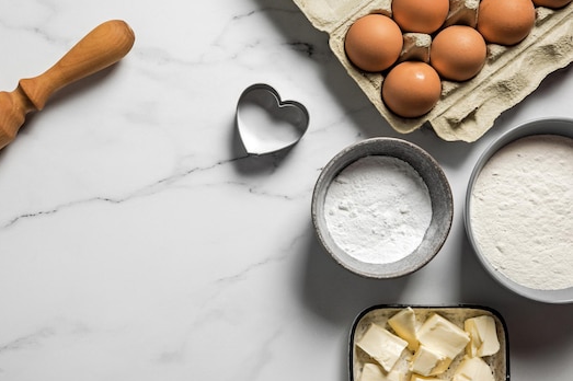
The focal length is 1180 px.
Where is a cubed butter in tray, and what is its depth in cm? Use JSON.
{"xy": [430, 364], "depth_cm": 89.8}
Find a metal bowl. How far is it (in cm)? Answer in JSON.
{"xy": [434, 192], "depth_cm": 89.5}
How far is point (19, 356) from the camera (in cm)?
93.2
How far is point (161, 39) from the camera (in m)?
0.930
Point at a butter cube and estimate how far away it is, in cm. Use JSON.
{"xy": [382, 346], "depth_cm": 89.7}
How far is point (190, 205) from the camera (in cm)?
93.4
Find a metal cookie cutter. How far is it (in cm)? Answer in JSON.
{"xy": [268, 120], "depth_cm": 92.9}
